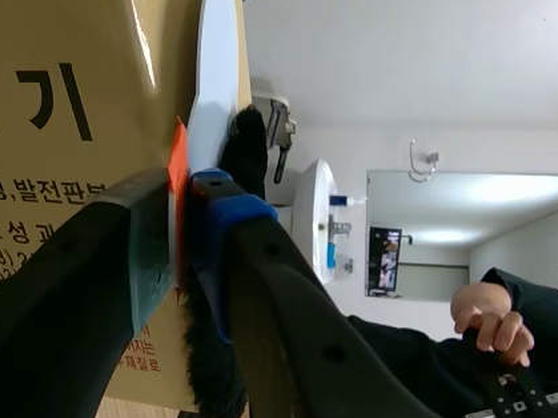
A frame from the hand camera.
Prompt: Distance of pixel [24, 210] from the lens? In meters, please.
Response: 0.143 meters

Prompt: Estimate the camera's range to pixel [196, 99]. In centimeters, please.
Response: 13.3 centimeters

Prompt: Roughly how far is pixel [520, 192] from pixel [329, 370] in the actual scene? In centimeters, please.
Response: 268.5 centimeters

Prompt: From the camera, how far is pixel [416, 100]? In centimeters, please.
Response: 223.8 centimeters

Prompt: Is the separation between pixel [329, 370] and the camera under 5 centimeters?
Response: no

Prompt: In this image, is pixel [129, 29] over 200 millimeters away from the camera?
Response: no

